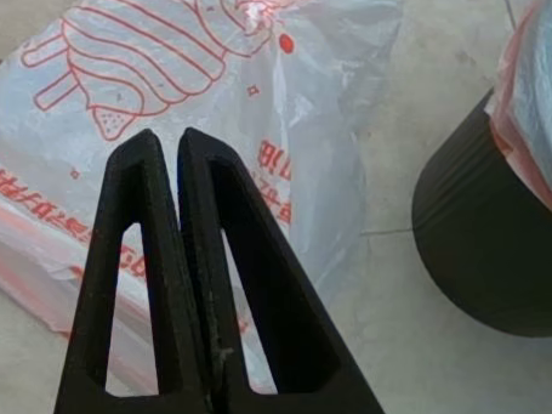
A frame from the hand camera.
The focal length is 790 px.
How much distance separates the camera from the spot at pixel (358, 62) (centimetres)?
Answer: About 74.0 centimetres
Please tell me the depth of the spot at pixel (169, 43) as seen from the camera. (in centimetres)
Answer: About 66.9 centimetres
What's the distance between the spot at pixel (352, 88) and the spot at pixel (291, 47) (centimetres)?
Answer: About 10.0 centimetres
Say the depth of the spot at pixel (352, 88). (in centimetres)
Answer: About 74.5 centimetres
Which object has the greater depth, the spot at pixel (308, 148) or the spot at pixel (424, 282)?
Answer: The spot at pixel (424, 282)
